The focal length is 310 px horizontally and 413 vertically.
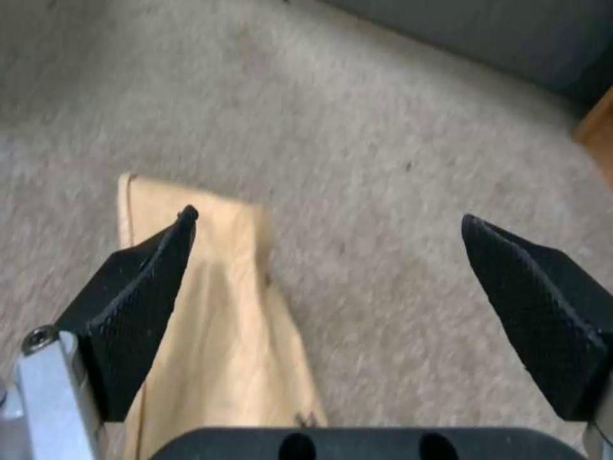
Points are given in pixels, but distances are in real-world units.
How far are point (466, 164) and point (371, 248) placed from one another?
0.163m

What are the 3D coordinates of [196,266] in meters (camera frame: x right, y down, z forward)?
(-0.050, 0.012, 0.139)

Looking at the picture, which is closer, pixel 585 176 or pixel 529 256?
pixel 529 256

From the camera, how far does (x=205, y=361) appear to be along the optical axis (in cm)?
12.8

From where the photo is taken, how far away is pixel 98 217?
0.184 metres

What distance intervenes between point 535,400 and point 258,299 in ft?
0.652

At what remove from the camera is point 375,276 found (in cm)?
22.1

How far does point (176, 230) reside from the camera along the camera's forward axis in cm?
10.4

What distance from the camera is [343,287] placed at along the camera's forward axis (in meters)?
0.209

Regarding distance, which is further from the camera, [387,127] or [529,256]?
[387,127]

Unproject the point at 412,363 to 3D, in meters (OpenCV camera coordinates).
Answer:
(0.067, 0.063, 0.194)

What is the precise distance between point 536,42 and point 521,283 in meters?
0.535

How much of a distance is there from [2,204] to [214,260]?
13.3 centimetres

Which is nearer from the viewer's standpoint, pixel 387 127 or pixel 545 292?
pixel 545 292

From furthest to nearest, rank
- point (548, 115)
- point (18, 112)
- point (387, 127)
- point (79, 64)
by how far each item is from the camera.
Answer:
point (548, 115), point (387, 127), point (79, 64), point (18, 112)

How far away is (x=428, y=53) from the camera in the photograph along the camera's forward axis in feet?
1.422

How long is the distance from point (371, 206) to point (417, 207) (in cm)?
4.6

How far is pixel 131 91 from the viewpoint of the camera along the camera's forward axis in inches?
9.50

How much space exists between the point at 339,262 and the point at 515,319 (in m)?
0.131

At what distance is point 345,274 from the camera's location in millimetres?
215

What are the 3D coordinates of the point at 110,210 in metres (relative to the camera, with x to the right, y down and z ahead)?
(-0.120, -0.009, 0.188)

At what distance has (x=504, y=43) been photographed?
46.4cm

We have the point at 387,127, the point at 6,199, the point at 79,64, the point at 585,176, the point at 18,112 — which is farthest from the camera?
the point at 585,176
